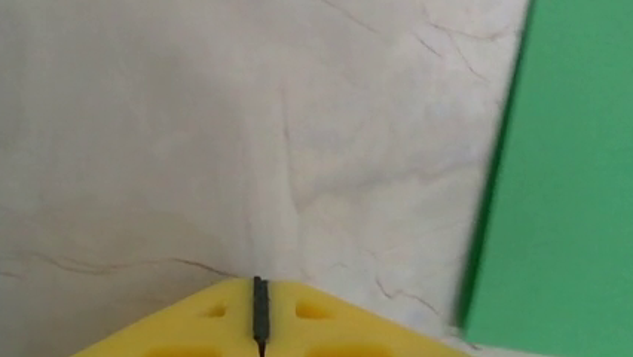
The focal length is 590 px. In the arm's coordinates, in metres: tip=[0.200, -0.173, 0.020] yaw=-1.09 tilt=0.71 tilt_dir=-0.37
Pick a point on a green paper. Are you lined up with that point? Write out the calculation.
Green paper: pixel (608, 249)
Going straight down, the gripper lands at: (245, 305)
Offset right in the image: about 0.108 m
Offset up in the image: about -0.007 m (measured in the arm's xy plane; from this camera angle, the point appears above the landing spot)
Image right, in the arm's axes = (cos(yaw), sin(yaw)) = (cos(-1.09), sin(-1.09)) = (0.462, -0.887)
Image up, in the arm's axes = (-sin(yaw), cos(yaw)) = (0.887, 0.462)
Move = offset right * image right + offset up * image up = 0.108 * (0.462, -0.887) + (-0.007) * (0.887, 0.462) = (0.044, -0.099) m
Goal = tip + move = (0.200, -0.173) + (0.044, -0.099) = (0.244, -0.272) m
Distance to move = sqrt(0.044^2 + (-0.099)^2) = 0.108 m
Lined up (within 0.02 m)? 0.108 >= 0.02, so no
